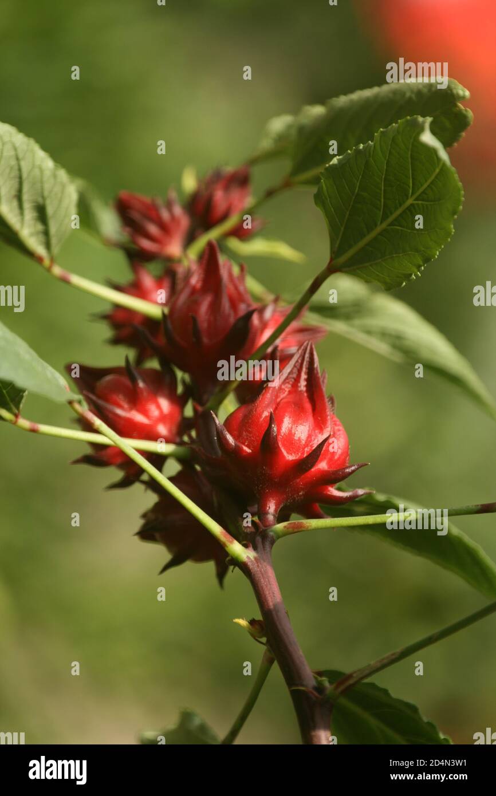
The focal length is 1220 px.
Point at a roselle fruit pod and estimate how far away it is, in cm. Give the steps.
Position in the image: (282, 446)
Endpoints: (258, 517), (314, 347)
Apparent size = √((314 - 258)² + (517 - 347)²) = 179 px
True size ≈ 4.8 cm
Distance = focal length × true size / apparent size = 1220 × 4.8 / 179 = 32.7 cm
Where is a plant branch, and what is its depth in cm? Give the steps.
Position in the image: (287, 645)
Endpoints: (254, 537), (321, 744)
Apparent size = √((321 - 254)² + (744 - 537)²) = 218 px
True size ≈ 5.4 cm
Distance = focal length × true size / apparent size = 1220 × 5.4 / 218 = 30.2 cm
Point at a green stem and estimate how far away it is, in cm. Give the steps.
Position in the image: (167, 486)
Endpoints: (71, 400), (250, 558)
Apparent size = √((250 - 71)² + (558 - 400)²) = 239 px
True size ≈ 6.1 cm
Distance = focal length × true size / apparent size = 1220 × 6.1 / 239 = 31.1 cm
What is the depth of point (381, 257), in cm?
34.5
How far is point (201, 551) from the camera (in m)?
0.354
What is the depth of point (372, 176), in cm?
32.9
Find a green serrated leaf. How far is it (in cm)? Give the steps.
Position in the image: (372, 119)
Endpoints: (265, 153), (467, 94)
Apparent size = √((467 - 265)² + (153 - 94)²) = 210 px
True size ≈ 6.9 cm
Distance = focal length × true size / apparent size = 1220 × 6.9 / 210 = 40.1 cm
